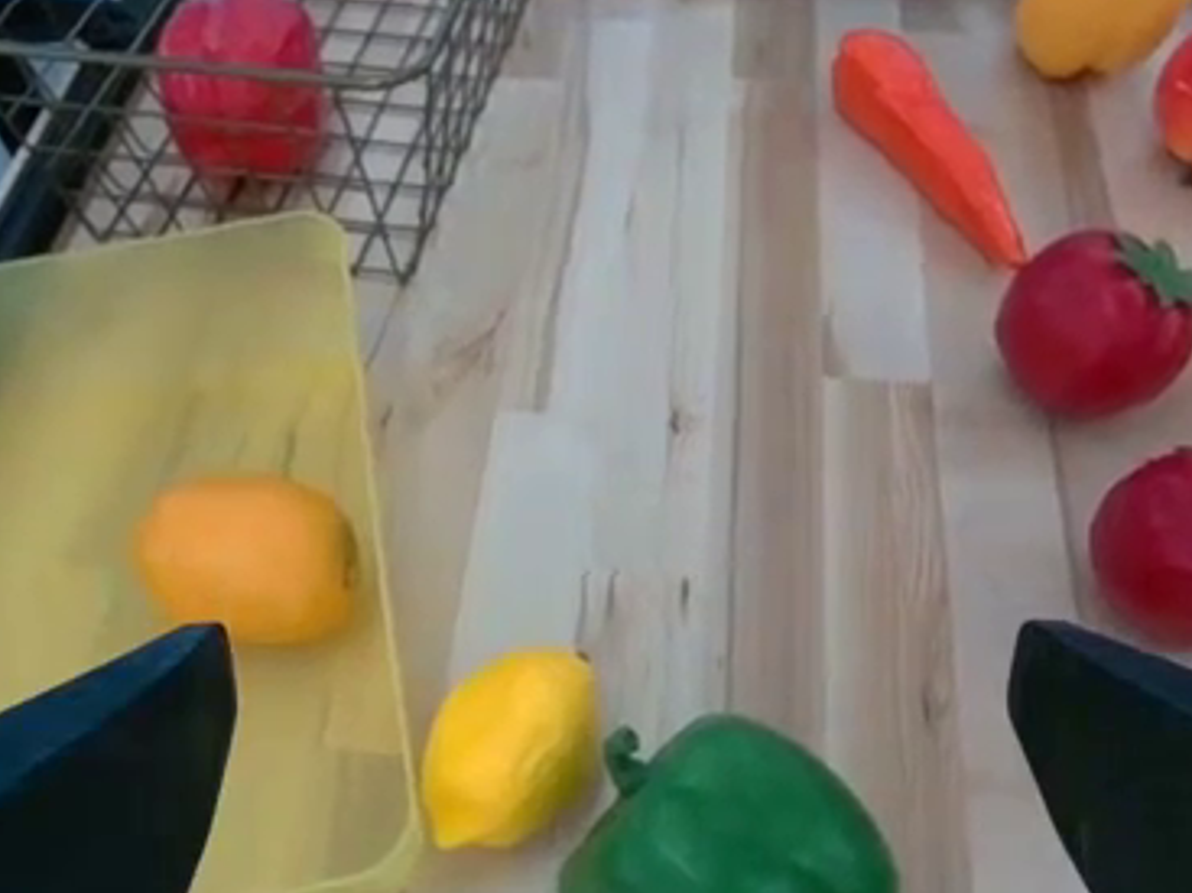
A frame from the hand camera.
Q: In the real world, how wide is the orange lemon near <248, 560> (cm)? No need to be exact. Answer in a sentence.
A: The true width of the orange lemon near <248, 560> is 7 centimetres.
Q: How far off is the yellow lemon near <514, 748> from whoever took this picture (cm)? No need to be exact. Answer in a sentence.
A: The estimated depth of the yellow lemon near <514, 748> from the camera is 31 centimetres.
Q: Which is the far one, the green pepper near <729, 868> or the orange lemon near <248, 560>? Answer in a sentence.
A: Comparing how far the green pepper near <729, 868> and the orange lemon near <248, 560> are from the camera, the farther is the orange lemon.
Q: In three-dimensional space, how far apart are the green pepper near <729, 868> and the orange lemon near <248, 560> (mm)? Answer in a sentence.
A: A string stretched from the green pepper near <729, 868> to the orange lemon near <248, 560> would measure 178 millimetres.
